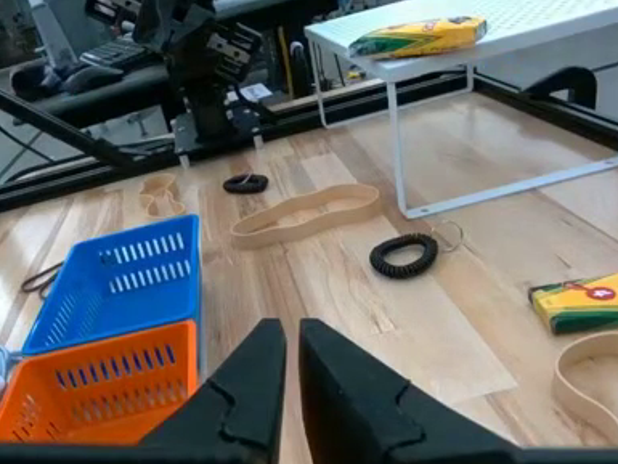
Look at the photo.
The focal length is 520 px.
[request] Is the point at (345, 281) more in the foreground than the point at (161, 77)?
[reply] yep
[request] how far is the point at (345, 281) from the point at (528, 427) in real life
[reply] Straight line: 6.8 inches.
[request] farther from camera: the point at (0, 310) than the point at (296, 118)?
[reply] nope
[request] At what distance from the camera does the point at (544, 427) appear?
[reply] 10.9 inches, roughly.
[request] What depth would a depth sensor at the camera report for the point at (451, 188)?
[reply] Roughly 20.6 inches from the viewpoint.
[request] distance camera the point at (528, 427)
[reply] About 10.9 inches from the camera.
